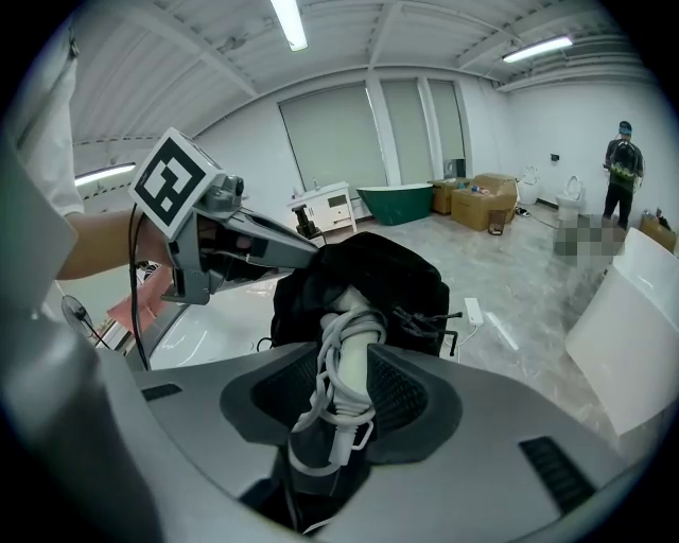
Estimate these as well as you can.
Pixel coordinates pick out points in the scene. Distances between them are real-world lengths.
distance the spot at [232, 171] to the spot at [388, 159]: 2.88 m.
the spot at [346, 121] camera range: 2.26 m.
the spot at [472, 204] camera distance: 1.67 m.
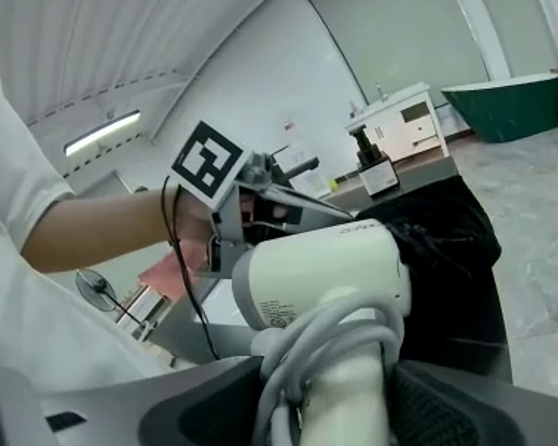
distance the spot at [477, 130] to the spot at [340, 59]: 1.84 m.
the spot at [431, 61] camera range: 2.00 m.
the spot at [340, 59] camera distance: 2.47 m.
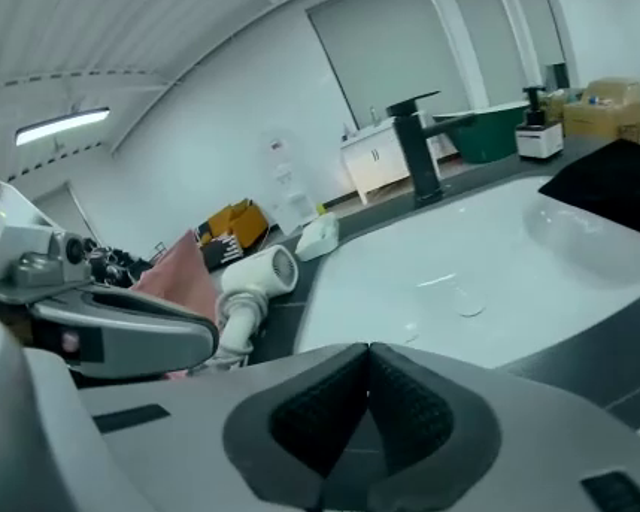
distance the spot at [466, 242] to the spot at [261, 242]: 3.24 m.
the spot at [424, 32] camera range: 1.82 m.
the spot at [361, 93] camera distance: 2.44 m.
